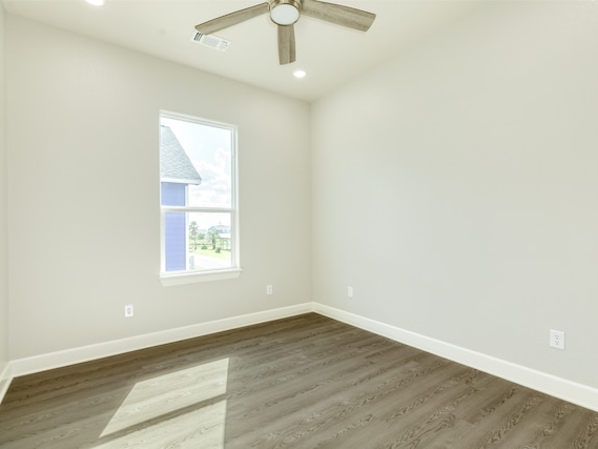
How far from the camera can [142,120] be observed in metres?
3.26

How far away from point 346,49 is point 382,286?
8.21 ft

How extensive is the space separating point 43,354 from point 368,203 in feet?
11.2

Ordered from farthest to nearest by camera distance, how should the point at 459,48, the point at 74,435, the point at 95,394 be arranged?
the point at 459,48
the point at 95,394
the point at 74,435

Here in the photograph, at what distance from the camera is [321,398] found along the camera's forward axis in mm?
2310

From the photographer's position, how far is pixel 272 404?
87.9 inches

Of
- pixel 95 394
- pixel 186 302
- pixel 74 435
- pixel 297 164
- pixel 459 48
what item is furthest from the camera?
pixel 297 164

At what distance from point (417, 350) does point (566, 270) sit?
145 centimetres

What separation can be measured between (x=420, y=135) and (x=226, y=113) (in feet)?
7.26

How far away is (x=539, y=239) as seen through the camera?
2352 mm

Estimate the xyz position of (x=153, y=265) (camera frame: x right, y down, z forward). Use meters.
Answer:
(-1.49, 0.42, 3.32)

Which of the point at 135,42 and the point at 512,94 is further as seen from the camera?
the point at 135,42

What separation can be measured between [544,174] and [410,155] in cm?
119

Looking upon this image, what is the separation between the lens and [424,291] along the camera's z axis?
3.14 meters

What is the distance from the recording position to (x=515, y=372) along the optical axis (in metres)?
2.47

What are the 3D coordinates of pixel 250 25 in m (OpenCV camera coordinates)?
(-0.43, -1.75, 2.85)

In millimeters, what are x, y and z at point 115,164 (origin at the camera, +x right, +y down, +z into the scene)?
(-1768, -576, 3109)

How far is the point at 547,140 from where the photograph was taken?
7.56ft

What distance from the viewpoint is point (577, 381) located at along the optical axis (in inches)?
85.9

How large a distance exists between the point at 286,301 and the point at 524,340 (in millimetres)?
2675

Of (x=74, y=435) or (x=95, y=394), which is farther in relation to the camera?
(x=95, y=394)

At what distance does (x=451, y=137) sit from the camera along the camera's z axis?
2.90m

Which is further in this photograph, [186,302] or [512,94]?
[186,302]
